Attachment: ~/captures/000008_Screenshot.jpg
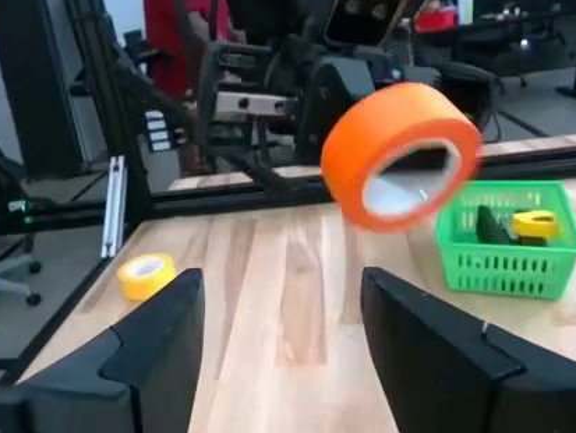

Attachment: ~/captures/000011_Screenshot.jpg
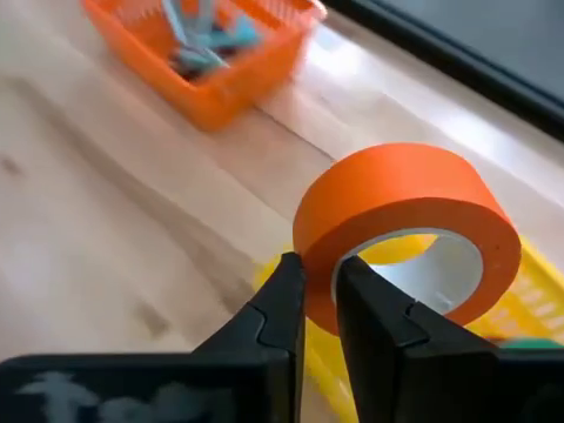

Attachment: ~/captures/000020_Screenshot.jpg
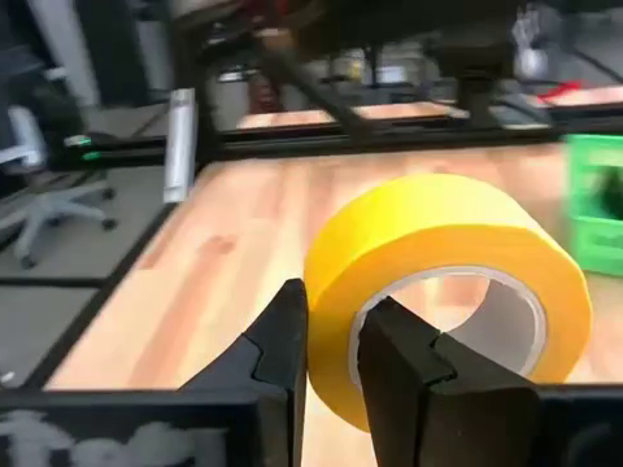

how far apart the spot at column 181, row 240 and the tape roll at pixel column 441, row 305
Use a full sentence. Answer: As the crow flies, the spot at column 181, row 240 to the tape roll at pixel column 441, row 305 is 0.27 metres.
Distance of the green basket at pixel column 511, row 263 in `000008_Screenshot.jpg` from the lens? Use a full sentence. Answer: From the lens, the green basket at pixel column 511, row 263 in `000008_Screenshot.jpg` is about 0.40 metres away.
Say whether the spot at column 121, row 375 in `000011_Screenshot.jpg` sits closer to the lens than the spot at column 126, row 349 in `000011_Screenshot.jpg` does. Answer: Yes
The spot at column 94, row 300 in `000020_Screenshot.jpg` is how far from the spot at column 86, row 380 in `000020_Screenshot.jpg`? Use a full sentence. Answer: distance from the spot at column 86, row 380 in `000020_Screenshot.jpg` to the spot at column 94, row 300 in `000020_Screenshot.jpg` is roughly 0.10 metres
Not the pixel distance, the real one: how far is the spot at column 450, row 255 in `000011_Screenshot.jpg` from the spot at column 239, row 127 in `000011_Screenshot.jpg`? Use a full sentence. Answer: The straight-line distance between the spot at column 450, row 255 in `000011_Screenshot.jpg` and the spot at column 239, row 127 in `000011_Screenshot.jpg` is 0.19 metres.
